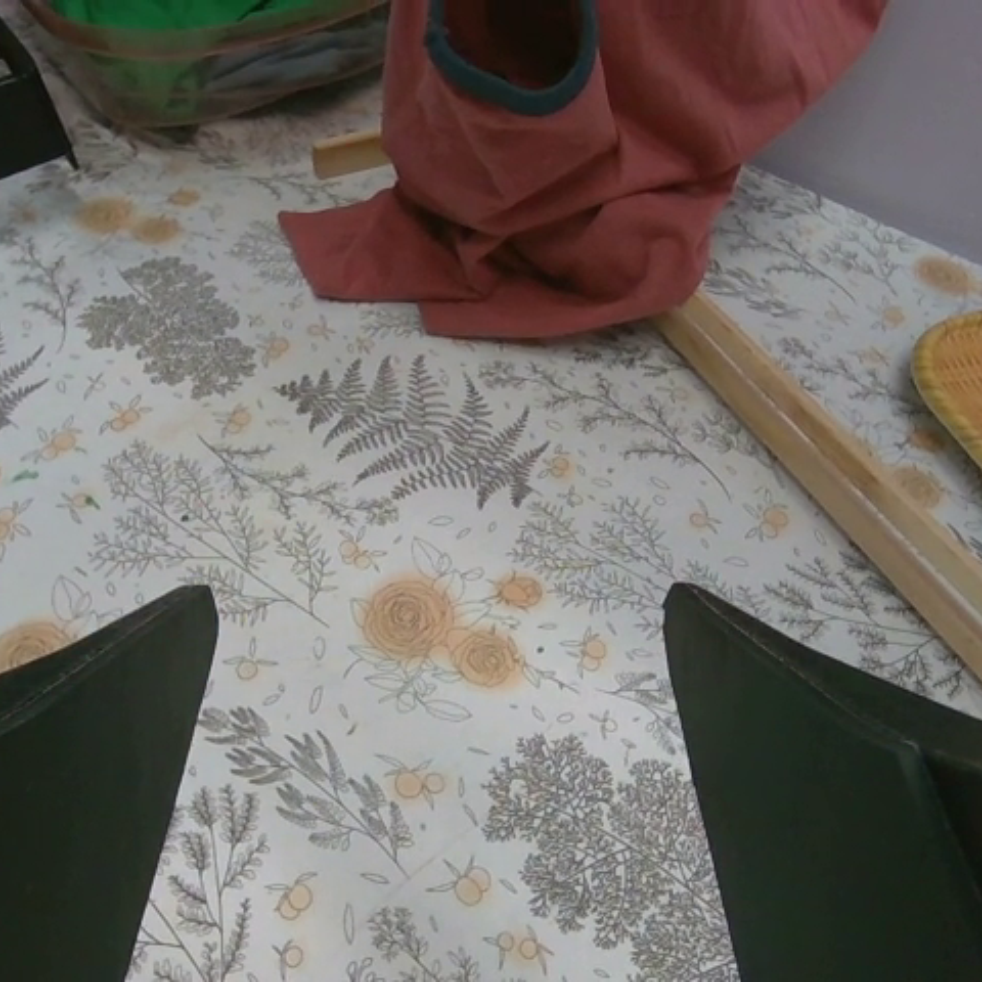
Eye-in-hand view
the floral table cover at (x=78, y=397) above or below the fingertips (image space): Above.
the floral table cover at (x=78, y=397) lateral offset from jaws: 20.6 centimetres left.
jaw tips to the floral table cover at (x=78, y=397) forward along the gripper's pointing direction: 25.1 centimetres.
